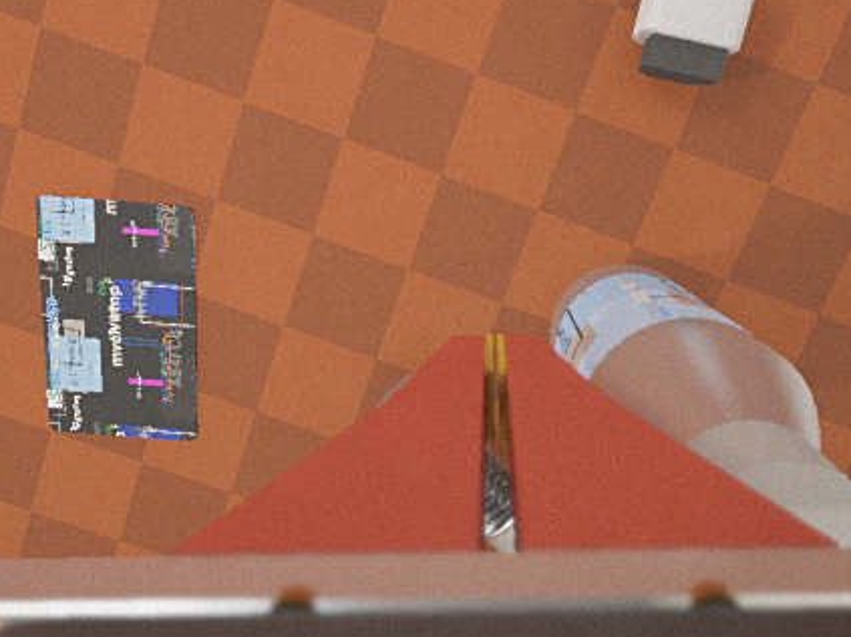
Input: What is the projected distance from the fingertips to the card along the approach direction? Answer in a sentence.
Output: The along-axis distance from the fingertips to the card works out to 68 mm.
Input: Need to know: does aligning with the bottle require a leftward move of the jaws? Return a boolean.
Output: false
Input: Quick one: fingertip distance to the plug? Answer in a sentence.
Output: From the fingertips, the distance to the plug comes to 114 mm.
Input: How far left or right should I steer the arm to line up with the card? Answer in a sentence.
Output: Seen from the wrist camera, the card is offset from the fingertips by 131 mm to the left.
